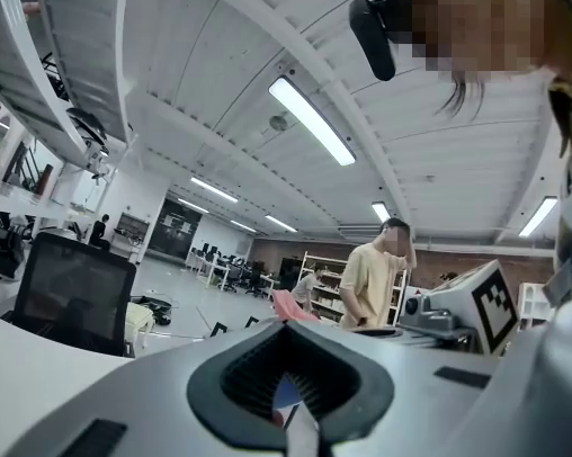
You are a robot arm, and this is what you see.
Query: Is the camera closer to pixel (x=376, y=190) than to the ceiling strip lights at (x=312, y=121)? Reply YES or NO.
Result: NO
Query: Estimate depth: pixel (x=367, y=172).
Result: approx. 8.0 ft
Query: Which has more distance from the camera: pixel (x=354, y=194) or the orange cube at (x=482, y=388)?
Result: not found
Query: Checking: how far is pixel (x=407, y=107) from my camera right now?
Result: approx. 4.3 ft
